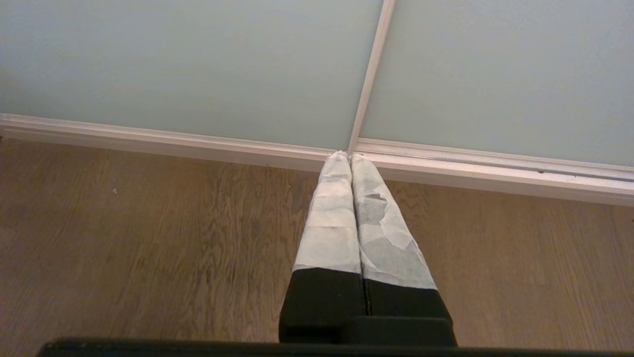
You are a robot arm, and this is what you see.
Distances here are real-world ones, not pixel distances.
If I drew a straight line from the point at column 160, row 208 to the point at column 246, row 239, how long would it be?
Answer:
I'd say 228 mm.
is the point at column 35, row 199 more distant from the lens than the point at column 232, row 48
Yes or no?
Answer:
yes
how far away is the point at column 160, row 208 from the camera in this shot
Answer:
Its depth is about 766 mm.
